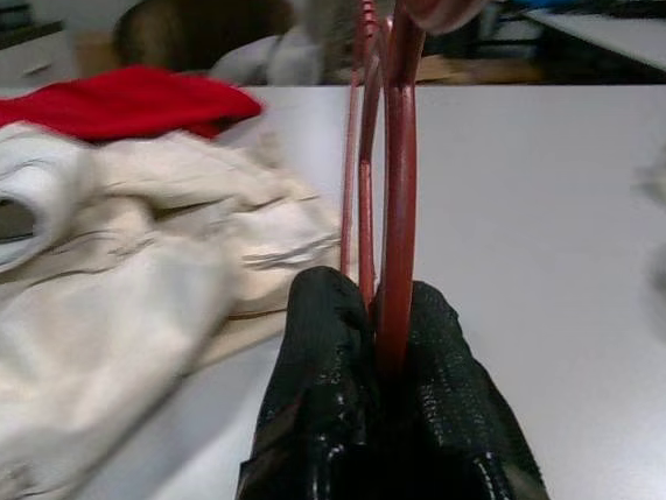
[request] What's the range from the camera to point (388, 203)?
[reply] About 2.5 inches.
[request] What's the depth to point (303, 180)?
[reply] About 16.6 inches.
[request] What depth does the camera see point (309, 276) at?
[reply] About 3.4 inches.
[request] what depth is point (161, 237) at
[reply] About 10.3 inches.
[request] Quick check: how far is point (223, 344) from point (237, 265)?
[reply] About 1.7 inches.
